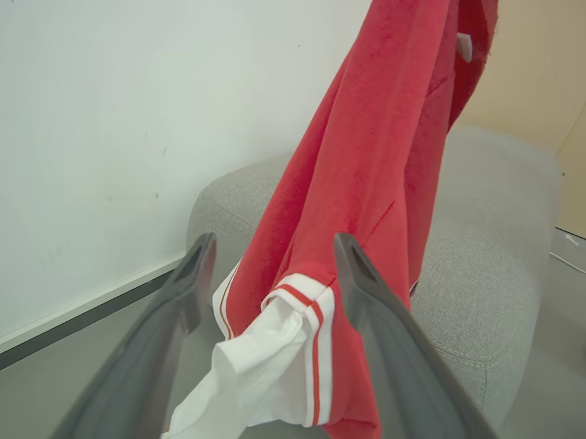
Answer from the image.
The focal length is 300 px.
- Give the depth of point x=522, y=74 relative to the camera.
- 1.112m.
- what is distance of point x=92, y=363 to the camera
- 0.518m.
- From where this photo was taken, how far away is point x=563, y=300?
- 0.898m.
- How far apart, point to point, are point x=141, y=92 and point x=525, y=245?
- 0.680m.
